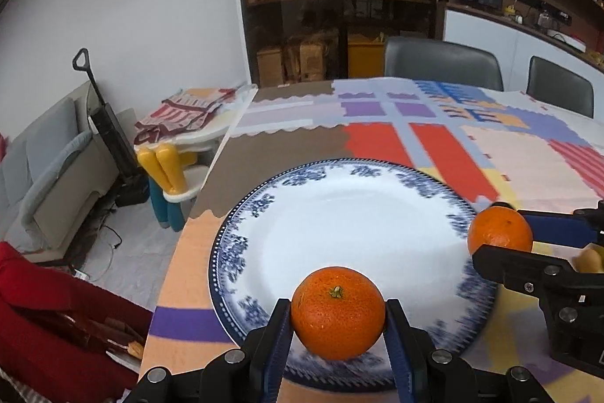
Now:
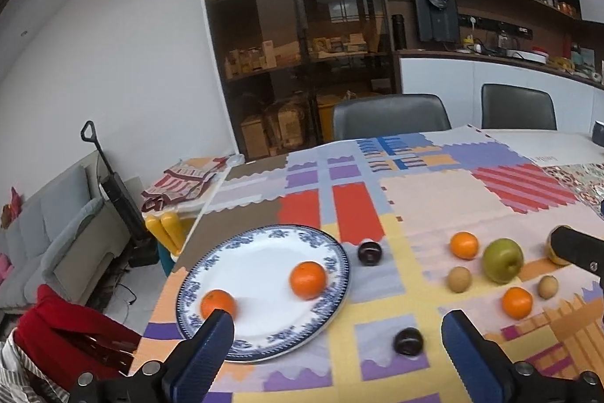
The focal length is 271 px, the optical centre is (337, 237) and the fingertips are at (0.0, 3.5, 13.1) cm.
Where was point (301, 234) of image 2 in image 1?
[401, 176]
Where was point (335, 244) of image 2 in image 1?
[455, 197]
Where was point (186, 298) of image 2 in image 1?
[227, 266]
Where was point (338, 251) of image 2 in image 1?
[464, 207]
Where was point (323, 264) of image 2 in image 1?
[448, 223]
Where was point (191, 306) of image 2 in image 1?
[238, 282]
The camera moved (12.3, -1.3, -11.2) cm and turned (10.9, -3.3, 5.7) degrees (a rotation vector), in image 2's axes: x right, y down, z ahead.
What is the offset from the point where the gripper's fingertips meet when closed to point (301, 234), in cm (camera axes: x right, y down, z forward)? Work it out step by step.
In image 1: (401, 176)
Lens distortion: small
Without the rotation = (401, 176) rotated by (-10.9, 3.3, -5.7) degrees = (412, 221)
Disparity in x = 412 - 301 = 111 px
Pixels from centre = 412 - 337 = 75 px
Depth = (focal length * move right - pixels from centre * move ahead) / disparity = (271 * 12.3 - 75 * (-11.2)) / 111 = (3333.3 - (-840)) / 111 = 4173.3 / 111 = 37.6 cm
Right of the camera = (x - centre x) * depth / focal length = (301 - 337) * 37.6 / 271 = -5.0 cm
Down from the camera = (y - centre y) * depth / focal length = (234 - 237) * 37.6 / 271 = -0.4 cm
Offset = (right, down, depth) - fingertips = (-5.0, -0.4, 37.6) - (0.0, 3.5, 13.1) = (-5.0, -3.9, 24.5) cm
Between the fingers? no
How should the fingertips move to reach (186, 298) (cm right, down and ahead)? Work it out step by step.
In image 1: (227, 266)
Lens distortion: too large to triangulate
Estimated depth ~ 29.5 cm
Right of the camera ~ -18.9 cm
Down from the camera ~ 7.6 cm
Offset = (right, down, depth) - fingertips = (-18.9, 7.6, 29.5) - (0.0, 3.5, 13.1) = (-18.9, 4.1, 16.4) cm
Between the fingers? no
